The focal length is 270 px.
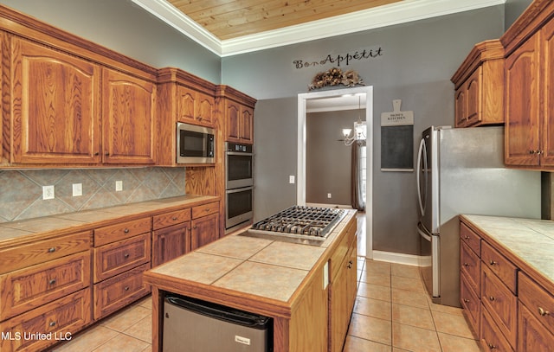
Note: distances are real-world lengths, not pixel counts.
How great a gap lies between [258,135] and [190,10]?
1889 millimetres

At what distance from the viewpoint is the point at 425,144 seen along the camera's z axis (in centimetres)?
277

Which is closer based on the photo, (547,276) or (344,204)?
(547,276)

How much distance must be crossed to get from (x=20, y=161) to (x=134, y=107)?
1.07 meters

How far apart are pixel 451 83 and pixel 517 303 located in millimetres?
2740

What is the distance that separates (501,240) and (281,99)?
3215mm

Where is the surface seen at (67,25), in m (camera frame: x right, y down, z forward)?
(-1.87, -1.35, 2.39)

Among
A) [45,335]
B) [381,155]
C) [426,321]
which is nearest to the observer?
[45,335]

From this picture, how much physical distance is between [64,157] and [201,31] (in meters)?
2.80

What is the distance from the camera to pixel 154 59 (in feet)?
10.8

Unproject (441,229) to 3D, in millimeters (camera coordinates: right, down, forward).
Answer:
(1509, 491, 2445)

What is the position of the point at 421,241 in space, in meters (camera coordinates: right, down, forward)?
(1.65, 0.75, 3.05)

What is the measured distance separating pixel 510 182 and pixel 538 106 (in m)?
0.71

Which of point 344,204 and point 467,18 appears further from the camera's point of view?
point 344,204

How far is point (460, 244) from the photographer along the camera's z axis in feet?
7.82

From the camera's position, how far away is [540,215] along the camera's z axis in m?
2.22

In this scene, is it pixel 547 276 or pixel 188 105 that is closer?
pixel 547 276

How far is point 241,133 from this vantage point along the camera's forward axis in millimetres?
3930

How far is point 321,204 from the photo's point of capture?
7809 millimetres

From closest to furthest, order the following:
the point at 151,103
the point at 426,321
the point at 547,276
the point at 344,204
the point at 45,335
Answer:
the point at 547,276 < the point at 45,335 < the point at 426,321 < the point at 151,103 < the point at 344,204

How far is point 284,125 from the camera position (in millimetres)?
4117

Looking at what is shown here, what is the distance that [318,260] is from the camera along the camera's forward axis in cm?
123

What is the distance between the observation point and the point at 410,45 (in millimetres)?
3428
